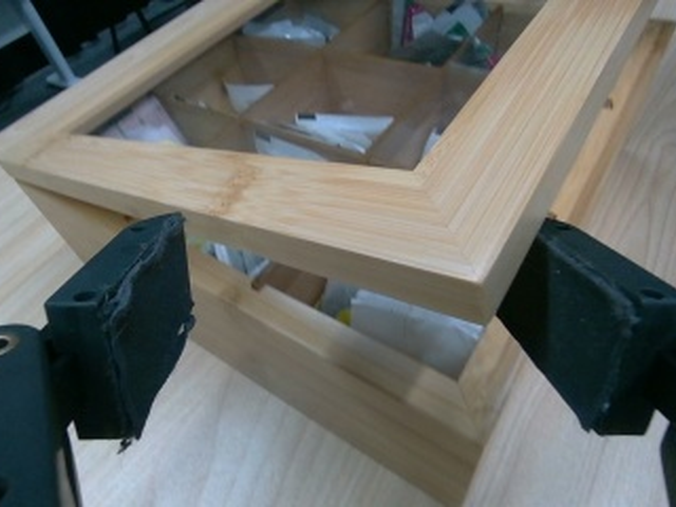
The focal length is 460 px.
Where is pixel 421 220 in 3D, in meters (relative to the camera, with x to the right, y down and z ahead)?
(0.015, -0.006, 0.085)

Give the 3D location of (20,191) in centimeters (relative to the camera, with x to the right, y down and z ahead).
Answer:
(-23.9, -4.7, 33.0)

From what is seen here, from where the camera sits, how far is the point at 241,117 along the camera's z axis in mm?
216

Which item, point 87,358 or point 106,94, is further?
point 106,94

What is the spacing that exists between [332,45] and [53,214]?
0.171 metres

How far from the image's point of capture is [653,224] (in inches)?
9.54

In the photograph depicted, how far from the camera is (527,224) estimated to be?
83 millimetres

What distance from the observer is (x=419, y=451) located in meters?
0.140

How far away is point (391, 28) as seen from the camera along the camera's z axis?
28.8cm

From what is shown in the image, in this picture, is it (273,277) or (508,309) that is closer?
(508,309)

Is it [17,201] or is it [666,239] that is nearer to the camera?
[666,239]

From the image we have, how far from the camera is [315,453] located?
185 mm

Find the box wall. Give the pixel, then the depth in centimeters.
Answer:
(332, 387), 14.6 centimeters

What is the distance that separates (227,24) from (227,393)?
0.721ft

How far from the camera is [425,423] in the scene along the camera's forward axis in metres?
0.121

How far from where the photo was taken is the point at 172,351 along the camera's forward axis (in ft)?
0.287

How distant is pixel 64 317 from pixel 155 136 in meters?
0.199

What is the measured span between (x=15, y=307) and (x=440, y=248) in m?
0.271
